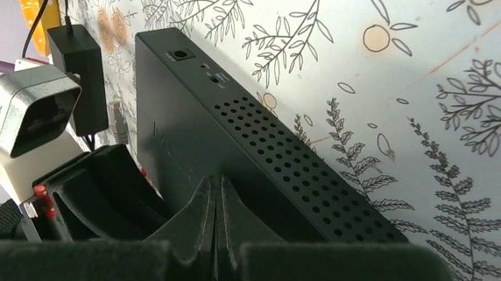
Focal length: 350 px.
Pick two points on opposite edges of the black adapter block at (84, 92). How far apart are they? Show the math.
True size ≈ 11.0 cm
Edges: (72, 33), (93, 133)
Apparent size = sqrt((93 - 72)^2 + (133 - 33)^2) = 102 px
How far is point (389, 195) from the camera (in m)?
0.113
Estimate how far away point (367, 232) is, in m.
0.110
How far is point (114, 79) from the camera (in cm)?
32.7
